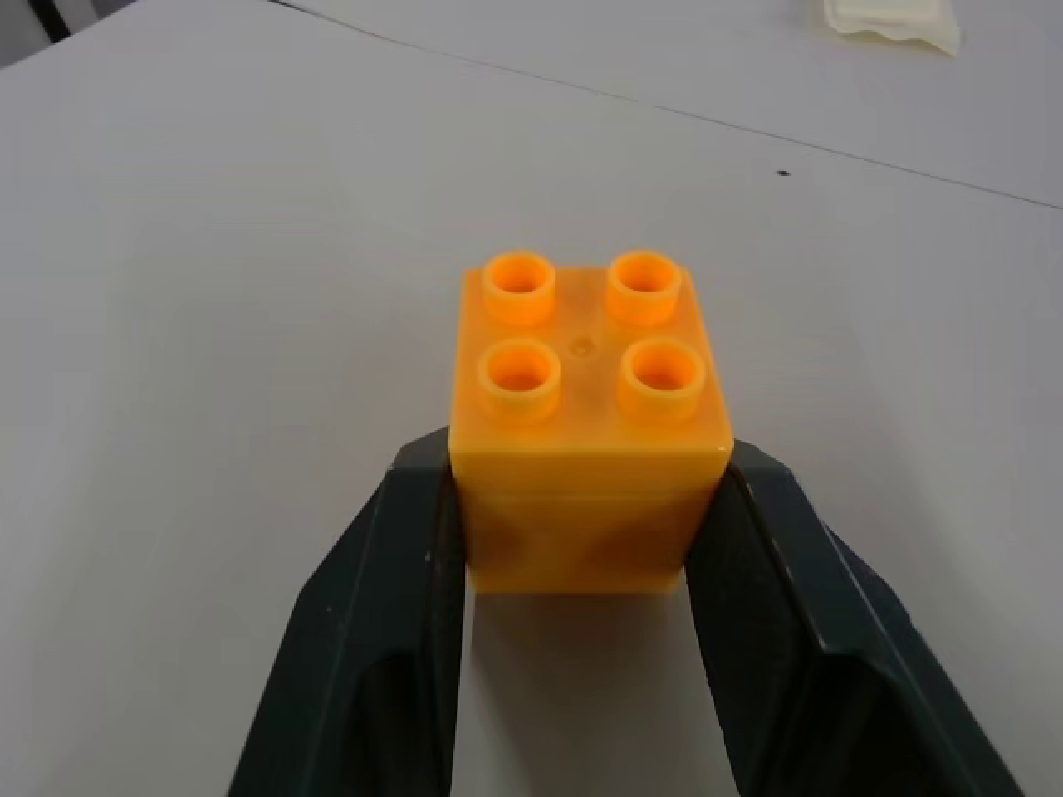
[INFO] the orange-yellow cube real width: 1.2 in
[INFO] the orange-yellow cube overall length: 1.8 in
